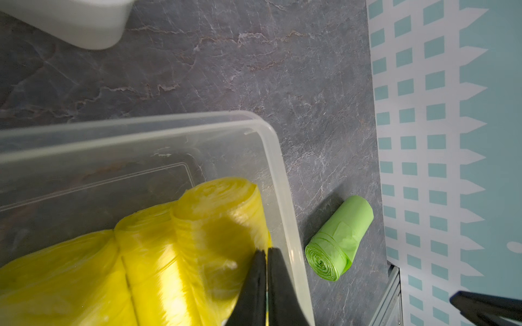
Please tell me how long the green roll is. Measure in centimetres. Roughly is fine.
13

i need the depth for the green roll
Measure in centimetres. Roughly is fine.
23

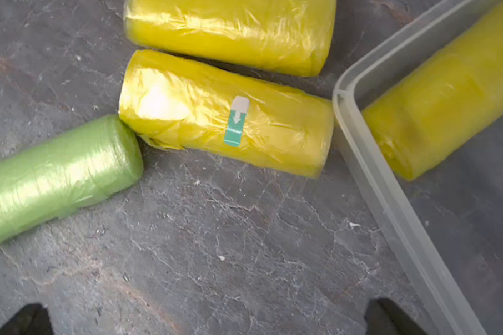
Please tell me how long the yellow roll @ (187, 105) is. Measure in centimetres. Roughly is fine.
14

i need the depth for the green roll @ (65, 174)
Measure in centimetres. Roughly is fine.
24

